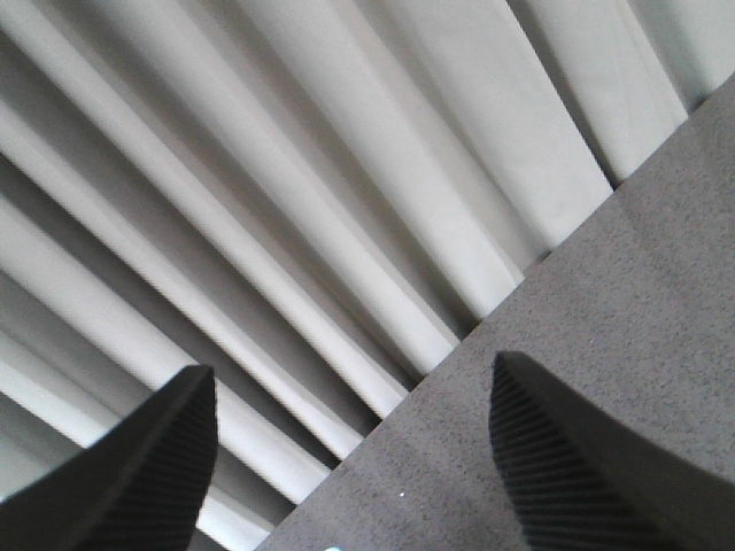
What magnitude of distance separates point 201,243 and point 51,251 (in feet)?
0.441

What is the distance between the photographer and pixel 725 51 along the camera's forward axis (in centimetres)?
72.1

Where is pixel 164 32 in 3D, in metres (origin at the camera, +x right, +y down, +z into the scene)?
(-0.176, -0.190, 0.494)

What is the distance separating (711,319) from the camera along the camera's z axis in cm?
53.2

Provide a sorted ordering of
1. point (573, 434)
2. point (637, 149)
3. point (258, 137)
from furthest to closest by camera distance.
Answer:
point (637, 149) > point (258, 137) > point (573, 434)

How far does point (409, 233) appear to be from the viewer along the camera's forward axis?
680mm

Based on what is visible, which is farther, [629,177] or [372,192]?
[629,177]

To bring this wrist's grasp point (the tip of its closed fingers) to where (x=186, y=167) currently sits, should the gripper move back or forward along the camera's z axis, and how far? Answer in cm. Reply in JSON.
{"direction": "forward", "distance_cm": 42.1}

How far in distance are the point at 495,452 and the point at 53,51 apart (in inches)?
19.69

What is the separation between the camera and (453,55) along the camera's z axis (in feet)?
2.025

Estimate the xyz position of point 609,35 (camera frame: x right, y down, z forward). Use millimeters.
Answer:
(274, -247, 648)

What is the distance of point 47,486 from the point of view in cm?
7.1

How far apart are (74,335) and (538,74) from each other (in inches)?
22.06

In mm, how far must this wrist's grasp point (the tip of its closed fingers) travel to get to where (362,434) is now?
636

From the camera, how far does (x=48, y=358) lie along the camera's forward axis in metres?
0.545

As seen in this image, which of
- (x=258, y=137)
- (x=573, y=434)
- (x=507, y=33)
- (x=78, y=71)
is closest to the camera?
(x=573, y=434)

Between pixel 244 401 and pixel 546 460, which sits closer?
pixel 546 460

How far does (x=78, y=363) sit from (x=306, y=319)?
0.231 metres

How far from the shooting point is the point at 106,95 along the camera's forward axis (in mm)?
492

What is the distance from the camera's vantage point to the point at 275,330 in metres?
0.640

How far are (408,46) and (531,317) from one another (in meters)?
0.344

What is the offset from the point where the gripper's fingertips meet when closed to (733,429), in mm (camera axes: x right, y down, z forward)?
(289, 107, 335)

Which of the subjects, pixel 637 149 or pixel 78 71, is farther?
pixel 637 149

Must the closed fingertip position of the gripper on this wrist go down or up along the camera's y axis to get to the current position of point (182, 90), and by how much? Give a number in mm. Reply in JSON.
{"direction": "up", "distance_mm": 183}

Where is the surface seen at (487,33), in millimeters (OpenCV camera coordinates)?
(128, -234, 609)

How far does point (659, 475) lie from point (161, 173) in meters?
0.523

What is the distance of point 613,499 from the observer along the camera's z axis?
0.068 m
